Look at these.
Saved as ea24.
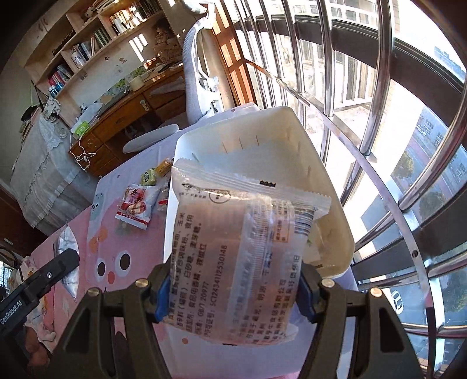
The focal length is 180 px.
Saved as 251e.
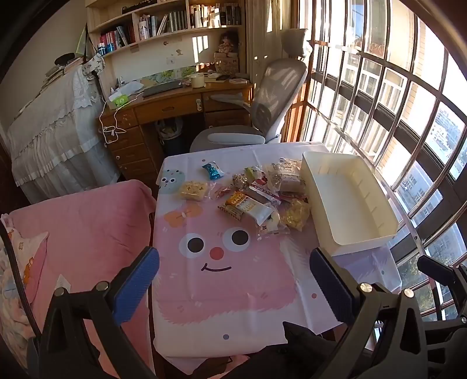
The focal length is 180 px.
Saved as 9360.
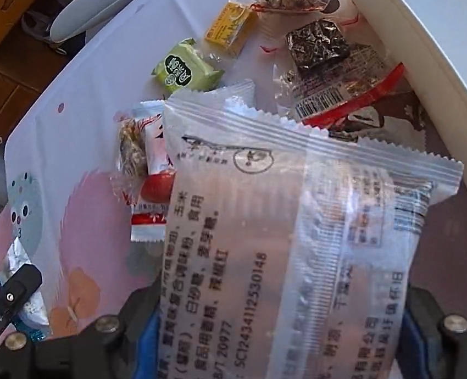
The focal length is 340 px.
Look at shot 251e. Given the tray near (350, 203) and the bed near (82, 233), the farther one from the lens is the bed.
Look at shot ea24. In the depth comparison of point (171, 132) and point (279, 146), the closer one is point (279, 146).
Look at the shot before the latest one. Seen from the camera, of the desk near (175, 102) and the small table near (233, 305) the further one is the desk.
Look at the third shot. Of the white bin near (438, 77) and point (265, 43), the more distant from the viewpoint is point (265, 43).
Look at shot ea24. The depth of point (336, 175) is 40.6 cm.
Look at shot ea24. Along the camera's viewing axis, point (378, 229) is 25.3 cm out.
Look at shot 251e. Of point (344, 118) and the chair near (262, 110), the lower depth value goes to point (344, 118).
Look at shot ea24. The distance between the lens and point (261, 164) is 36.4 cm.
